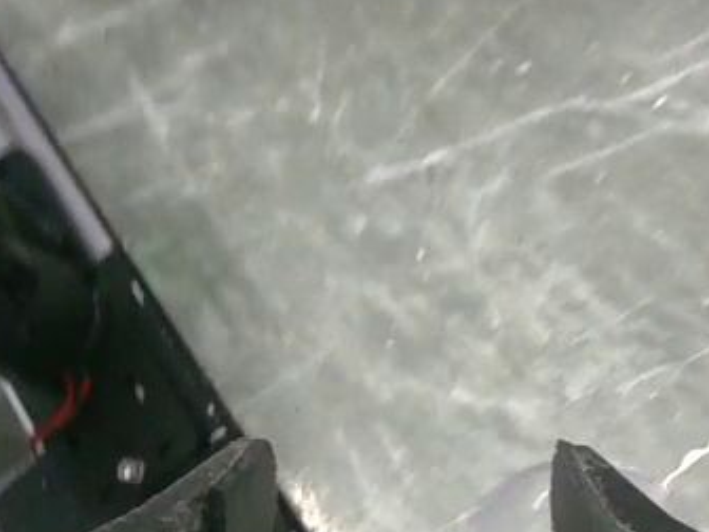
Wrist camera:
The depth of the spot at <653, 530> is 9 cm.
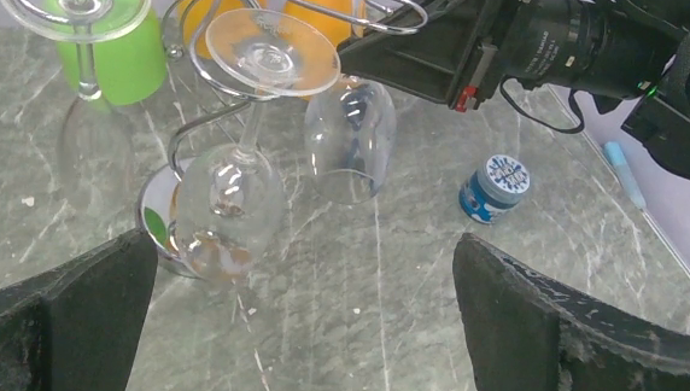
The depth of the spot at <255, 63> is 24 cm.
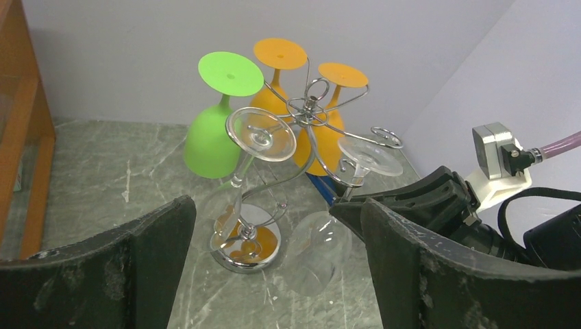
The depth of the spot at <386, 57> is 77 cm.
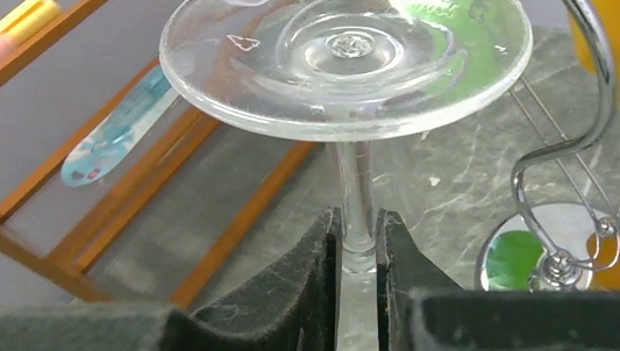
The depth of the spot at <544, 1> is 58 cm.
